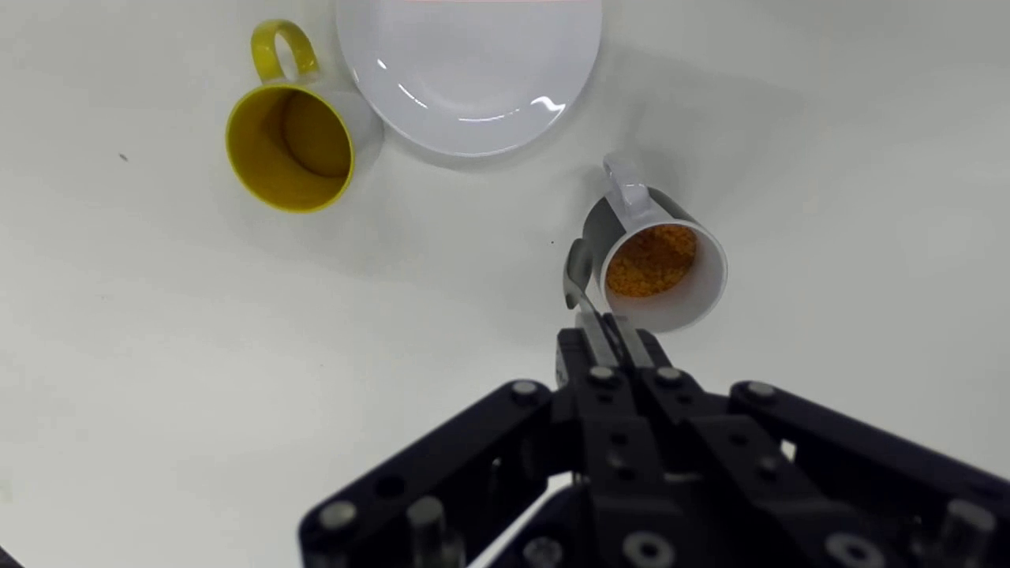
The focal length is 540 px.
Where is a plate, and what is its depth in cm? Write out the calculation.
Location: (471, 68)
Edge pixels: (354, 78), (587, 78)
Span in pixels = 587 − 354 = 233 px
Real span ≈ 17.3 cm
Distance from the camera = focal length × real span / span in pixels = 540 × 17.3 / 233 = 40.1 cm
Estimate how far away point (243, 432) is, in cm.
56.1
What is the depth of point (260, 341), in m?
0.516
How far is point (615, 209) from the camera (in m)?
0.403
